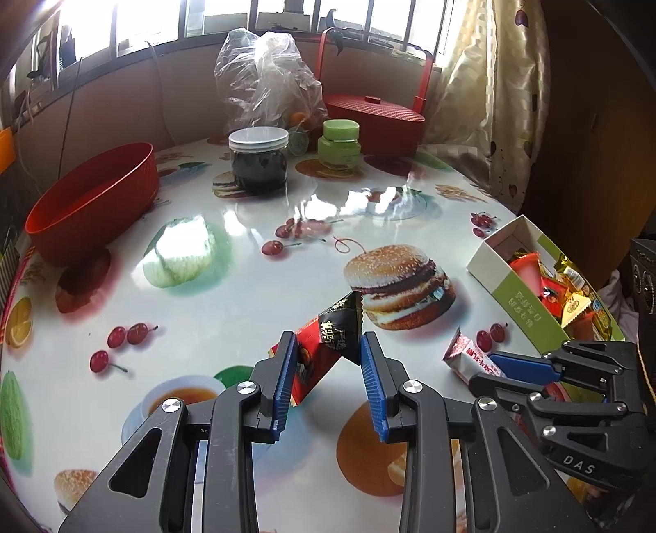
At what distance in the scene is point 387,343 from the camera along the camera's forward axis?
165 millimetres

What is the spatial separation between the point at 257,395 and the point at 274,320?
0.093 metres

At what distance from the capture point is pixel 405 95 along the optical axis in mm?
555

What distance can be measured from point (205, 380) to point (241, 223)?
15.2 cm

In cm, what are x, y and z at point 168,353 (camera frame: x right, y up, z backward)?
(-10.6, -5.2, -14.0)

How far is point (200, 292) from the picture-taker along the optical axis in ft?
0.573

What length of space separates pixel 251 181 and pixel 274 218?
0.069 metres

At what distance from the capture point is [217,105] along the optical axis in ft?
1.213

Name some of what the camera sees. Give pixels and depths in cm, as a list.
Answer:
- red-and-white candy bar [468, 359]: 13.8 cm
- green-and-white box [515, 293]: 17.9 cm
- red-and-black triangular snack packet [324, 349]: 11.3 cm

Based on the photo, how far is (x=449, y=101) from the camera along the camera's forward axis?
1.835ft

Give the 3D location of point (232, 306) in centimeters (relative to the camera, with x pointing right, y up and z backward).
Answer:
(-6.7, -2.2, -17.1)

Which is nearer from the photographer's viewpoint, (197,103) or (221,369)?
(221,369)

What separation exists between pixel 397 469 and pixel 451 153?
2.357ft

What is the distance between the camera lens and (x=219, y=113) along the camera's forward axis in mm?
384

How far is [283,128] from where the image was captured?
0.323 meters

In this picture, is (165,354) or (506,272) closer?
(165,354)

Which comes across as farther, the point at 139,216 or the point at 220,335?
the point at 139,216

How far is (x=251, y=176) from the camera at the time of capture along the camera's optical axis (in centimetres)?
26.4
